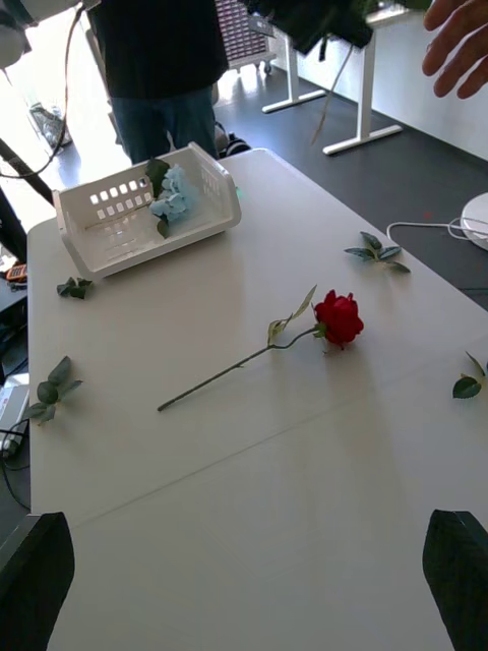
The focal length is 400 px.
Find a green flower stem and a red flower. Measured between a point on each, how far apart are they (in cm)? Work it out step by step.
Green flower stem: pixel (310, 331), depth ≈ 63.8 cm
Red flower: pixel (336, 319), depth ≈ 58.6 cm
Difference across the image ≈ 3.3 cm
Depth difference = 63.8 - 58.6 = 5.2 cm
Distance = sqrt(difference across the image^2 + depth difference^2) = sqrt(3.3^2 + 5.2^2) = 6.2 cm
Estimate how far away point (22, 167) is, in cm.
122.2
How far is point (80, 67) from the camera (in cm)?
348.6
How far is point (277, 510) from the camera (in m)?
0.475
